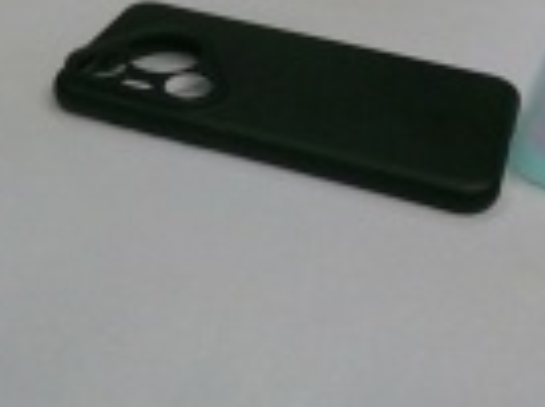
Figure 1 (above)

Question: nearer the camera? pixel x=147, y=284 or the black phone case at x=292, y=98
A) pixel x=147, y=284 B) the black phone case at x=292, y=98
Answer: A

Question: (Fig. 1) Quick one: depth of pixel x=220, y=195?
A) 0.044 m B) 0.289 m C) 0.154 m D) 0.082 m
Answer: B

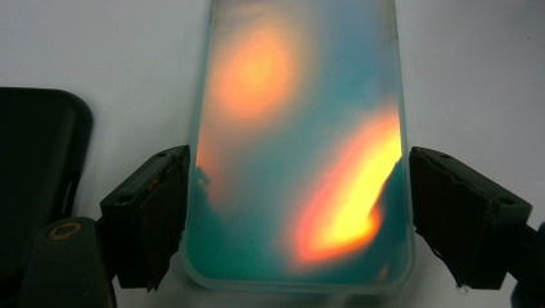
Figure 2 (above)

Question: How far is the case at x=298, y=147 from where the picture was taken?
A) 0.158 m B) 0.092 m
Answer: B

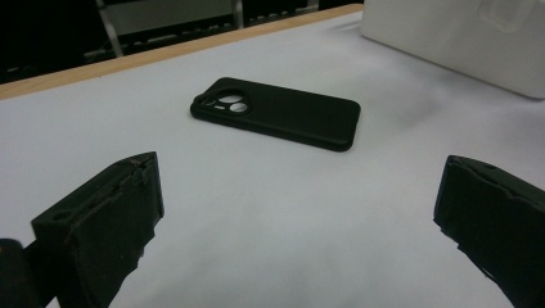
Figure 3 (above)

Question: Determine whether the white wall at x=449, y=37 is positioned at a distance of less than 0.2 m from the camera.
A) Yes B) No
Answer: B

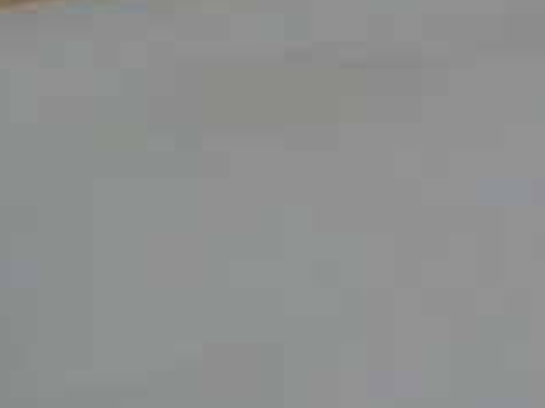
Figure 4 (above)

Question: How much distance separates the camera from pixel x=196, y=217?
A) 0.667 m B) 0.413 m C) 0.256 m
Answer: C

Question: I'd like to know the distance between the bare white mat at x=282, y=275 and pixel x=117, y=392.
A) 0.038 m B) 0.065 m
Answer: B

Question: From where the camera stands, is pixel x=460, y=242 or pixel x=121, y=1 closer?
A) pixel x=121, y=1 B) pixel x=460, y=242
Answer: B

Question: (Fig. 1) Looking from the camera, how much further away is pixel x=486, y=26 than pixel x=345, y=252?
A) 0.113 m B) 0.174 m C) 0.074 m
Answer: A

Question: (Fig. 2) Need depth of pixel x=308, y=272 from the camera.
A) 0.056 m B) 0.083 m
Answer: B

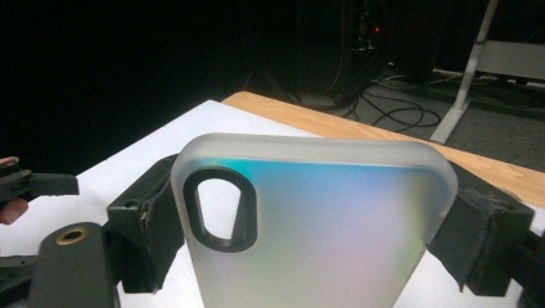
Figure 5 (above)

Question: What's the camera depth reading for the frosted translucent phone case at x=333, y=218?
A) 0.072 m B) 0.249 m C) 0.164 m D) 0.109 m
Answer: A

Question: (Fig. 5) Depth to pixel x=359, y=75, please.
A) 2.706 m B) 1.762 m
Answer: B

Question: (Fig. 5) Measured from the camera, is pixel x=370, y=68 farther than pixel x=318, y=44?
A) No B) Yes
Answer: B

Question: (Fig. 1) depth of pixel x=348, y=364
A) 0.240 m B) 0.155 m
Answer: A

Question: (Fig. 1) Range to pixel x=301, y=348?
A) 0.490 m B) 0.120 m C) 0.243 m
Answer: C

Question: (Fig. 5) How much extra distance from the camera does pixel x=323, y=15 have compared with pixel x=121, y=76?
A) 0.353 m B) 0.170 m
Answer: A

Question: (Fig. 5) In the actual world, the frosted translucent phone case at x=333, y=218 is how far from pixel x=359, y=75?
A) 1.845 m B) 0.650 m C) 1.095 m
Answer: A

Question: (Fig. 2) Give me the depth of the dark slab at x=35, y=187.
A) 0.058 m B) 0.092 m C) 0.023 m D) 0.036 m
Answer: B

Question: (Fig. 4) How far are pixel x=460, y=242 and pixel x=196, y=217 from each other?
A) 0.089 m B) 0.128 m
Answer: A

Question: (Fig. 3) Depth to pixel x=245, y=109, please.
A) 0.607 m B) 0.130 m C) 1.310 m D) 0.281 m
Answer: D

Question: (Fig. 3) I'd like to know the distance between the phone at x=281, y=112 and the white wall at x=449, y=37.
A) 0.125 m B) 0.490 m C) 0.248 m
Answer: C

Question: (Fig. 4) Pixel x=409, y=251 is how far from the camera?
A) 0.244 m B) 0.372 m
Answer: A

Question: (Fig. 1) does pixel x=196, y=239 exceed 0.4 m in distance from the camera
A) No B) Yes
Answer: A

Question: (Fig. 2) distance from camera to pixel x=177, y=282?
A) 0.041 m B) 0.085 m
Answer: B

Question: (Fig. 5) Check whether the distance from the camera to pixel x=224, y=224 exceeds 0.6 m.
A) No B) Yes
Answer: A

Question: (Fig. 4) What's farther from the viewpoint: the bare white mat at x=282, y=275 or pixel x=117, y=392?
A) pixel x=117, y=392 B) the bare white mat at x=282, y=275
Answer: B

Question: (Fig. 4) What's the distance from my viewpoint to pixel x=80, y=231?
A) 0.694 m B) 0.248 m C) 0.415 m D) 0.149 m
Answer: B

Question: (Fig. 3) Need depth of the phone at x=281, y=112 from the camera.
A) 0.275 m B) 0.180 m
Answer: A

